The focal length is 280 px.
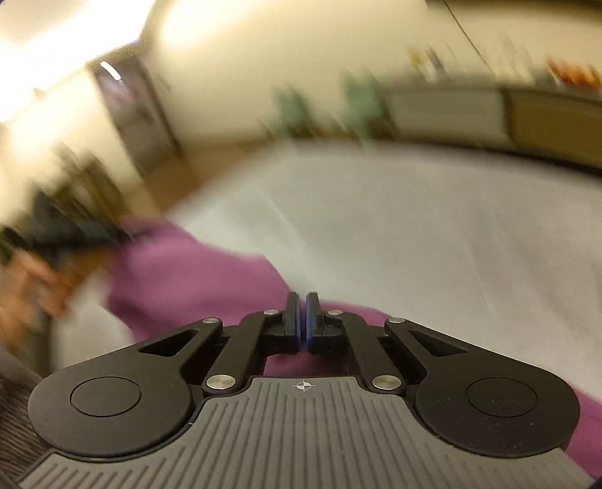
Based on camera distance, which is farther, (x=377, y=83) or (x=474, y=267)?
(x=377, y=83)

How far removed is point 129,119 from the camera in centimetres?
333.7

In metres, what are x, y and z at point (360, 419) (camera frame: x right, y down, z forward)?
(0.011, 0.036, 0.049)

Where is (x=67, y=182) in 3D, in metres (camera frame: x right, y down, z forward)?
(-2.858, -0.746, 2.421)

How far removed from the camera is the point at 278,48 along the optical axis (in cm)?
172.7

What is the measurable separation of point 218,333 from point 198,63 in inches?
128.35

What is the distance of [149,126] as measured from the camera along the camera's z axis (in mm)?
3658

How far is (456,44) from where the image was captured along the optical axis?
3.278 feet

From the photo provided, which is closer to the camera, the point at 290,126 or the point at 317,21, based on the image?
the point at 317,21

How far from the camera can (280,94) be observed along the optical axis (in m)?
2.036

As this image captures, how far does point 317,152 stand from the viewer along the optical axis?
0.631 m

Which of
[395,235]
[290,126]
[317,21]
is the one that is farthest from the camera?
[290,126]

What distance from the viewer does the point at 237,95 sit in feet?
7.824

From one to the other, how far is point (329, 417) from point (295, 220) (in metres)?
0.364

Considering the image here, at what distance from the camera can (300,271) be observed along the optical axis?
313mm

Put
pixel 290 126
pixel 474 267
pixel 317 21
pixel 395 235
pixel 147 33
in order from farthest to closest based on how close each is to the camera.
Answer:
pixel 147 33
pixel 290 126
pixel 317 21
pixel 395 235
pixel 474 267

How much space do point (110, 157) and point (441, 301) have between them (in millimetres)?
4427

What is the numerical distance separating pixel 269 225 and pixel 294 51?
183.1 cm

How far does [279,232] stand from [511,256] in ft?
0.967

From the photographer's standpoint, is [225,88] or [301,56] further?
[225,88]

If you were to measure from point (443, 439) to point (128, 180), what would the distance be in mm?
4541

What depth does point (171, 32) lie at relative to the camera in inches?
91.67

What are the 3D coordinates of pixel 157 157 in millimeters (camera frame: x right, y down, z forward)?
(-2347, -1379, 3860)
